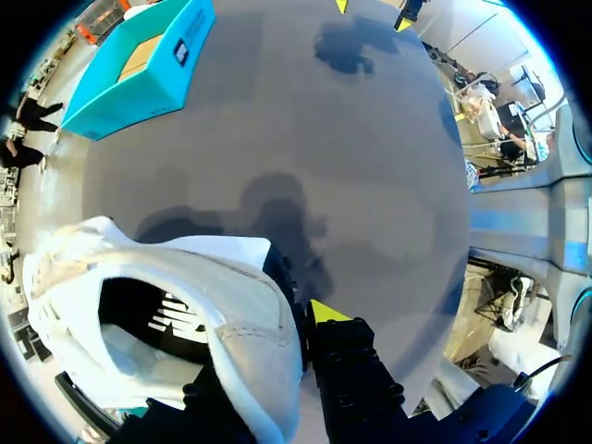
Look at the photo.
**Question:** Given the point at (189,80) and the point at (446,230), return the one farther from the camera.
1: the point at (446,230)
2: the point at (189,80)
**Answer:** 1: the point at (446,230)

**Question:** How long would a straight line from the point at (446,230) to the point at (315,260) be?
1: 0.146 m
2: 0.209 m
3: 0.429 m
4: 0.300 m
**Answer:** 4: 0.300 m

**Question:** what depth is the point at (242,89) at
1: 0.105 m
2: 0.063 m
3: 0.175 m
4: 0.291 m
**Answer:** 4: 0.291 m

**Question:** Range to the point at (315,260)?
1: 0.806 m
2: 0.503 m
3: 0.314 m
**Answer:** 3: 0.314 m

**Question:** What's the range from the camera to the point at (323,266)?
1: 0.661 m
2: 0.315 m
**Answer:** 2: 0.315 m

